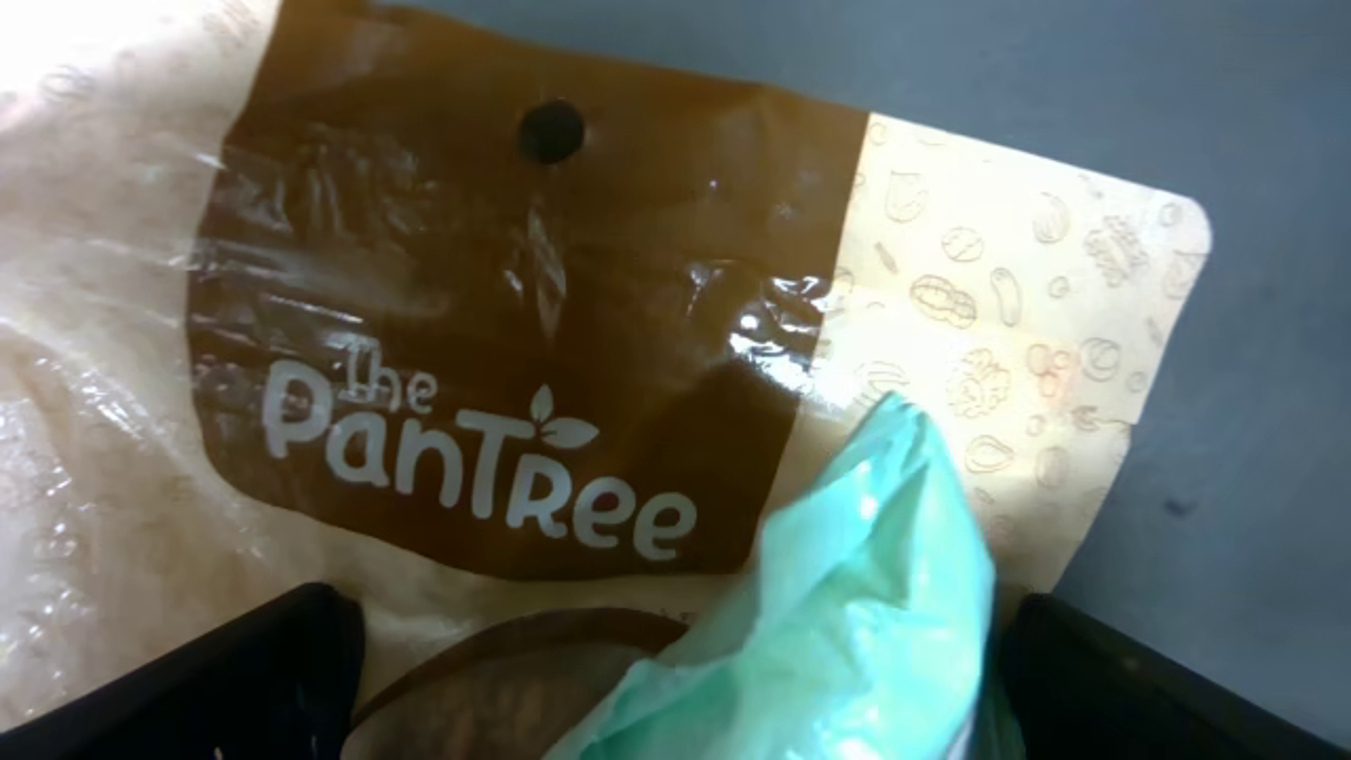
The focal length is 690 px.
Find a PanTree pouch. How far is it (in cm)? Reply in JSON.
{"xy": [476, 298], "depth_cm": 9.1}
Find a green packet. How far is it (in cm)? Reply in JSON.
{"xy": [828, 663], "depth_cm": 7.2}
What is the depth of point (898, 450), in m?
0.083
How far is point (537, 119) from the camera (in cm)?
9.2
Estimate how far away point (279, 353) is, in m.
0.093
